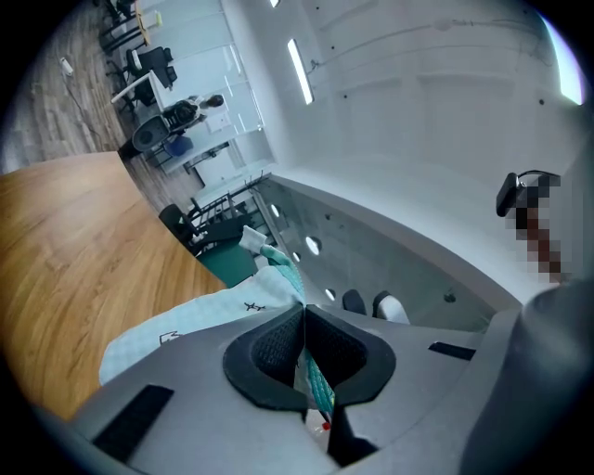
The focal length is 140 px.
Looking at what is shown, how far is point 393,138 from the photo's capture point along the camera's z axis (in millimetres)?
2023

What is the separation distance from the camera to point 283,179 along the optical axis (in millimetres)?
2903

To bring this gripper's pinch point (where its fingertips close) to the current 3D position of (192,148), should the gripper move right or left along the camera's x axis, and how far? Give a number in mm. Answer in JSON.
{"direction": "left", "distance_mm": 2305}

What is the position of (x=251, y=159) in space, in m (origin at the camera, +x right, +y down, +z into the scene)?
(-2.005, -3.131, 5.018)

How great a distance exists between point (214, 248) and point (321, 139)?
3.747 metres

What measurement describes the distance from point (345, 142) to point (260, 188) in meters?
4.584

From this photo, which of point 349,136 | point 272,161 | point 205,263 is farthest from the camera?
point 272,161

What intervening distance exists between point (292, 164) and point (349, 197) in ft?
8.980

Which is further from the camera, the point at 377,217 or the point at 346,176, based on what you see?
the point at 346,176

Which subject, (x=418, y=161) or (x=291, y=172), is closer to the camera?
(x=418, y=161)

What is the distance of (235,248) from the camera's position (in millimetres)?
1383

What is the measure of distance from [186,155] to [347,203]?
10.824ft

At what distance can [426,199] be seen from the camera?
4.072 feet

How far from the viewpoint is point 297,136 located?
341.4cm

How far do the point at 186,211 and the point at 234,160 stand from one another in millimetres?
3801

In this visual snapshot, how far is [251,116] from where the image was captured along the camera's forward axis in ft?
8.380

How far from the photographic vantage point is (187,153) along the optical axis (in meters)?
2.199

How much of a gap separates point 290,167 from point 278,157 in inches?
16.46

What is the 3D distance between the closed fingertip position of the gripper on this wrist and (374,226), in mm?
1478

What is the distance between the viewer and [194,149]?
7.351 ft

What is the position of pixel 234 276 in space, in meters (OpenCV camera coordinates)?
(-0.577, 0.331, 1.106)

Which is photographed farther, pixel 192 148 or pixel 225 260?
pixel 192 148

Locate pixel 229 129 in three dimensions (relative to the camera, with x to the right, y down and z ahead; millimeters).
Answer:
(-1606, -2398, 2458)

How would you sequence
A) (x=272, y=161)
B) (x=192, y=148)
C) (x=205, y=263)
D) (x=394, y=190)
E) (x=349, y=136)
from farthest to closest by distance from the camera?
(x=272, y=161), (x=349, y=136), (x=192, y=148), (x=394, y=190), (x=205, y=263)

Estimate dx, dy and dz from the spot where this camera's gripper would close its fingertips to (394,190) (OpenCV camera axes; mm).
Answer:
(1137, -631, 1397)

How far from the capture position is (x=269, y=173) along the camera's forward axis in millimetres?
3441

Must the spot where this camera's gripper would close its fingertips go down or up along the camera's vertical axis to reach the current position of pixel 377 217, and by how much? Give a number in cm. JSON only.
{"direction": "up", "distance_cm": 24.7}
